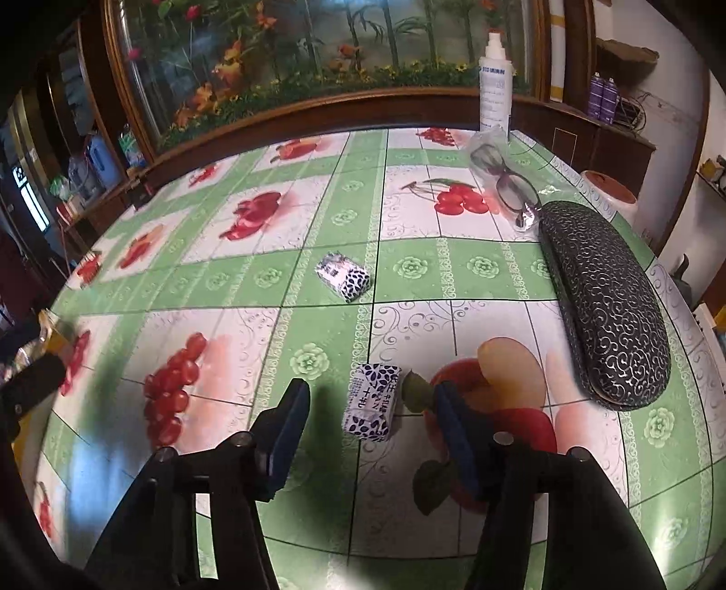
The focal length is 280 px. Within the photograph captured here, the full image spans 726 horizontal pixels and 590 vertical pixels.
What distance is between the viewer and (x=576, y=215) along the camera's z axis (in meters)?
0.14

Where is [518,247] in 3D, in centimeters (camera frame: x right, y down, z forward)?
(11.1, -4.9, 18.5)

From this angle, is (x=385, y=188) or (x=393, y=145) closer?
(x=385, y=188)

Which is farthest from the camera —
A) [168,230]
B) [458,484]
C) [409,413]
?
[168,230]

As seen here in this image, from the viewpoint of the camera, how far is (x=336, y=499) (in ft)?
0.34

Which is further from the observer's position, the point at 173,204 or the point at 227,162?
the point at 227,162

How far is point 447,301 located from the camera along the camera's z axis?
0.529 ft

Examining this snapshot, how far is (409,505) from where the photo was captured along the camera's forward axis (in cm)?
9.8

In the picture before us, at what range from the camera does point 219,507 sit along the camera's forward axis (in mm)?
46

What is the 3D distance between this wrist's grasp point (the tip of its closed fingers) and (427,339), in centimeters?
4.1

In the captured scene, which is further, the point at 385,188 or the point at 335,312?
the point at 385,188

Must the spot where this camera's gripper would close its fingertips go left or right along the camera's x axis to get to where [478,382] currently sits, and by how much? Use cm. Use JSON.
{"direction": "right", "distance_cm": 5.3}

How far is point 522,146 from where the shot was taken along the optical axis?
0.30 metres

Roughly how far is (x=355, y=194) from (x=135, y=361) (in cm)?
25.0

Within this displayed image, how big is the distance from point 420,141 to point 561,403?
0.36 meters

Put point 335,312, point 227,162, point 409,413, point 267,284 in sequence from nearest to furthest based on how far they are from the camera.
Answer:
point 409,413 < point 335,312 < point 267,284 < point 227,162

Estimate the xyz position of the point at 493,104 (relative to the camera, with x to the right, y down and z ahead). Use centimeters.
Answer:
(16.4, -27.9, 26.9)

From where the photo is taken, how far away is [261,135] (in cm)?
91.1

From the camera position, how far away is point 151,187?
0.41m

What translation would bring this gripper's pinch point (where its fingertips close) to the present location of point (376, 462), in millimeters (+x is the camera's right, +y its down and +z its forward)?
(2, 30, -17)

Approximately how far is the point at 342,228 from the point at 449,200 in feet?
0.32

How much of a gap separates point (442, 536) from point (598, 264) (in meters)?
0.15

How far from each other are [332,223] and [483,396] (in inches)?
7.05

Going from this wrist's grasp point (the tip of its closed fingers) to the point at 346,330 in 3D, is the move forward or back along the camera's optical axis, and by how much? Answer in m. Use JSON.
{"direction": "forward", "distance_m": 0.029}

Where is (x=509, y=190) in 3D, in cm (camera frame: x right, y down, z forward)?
(12.5, -11.0, 21.2)

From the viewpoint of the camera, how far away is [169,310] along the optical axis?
0.19 m

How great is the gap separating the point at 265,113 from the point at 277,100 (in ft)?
0.28
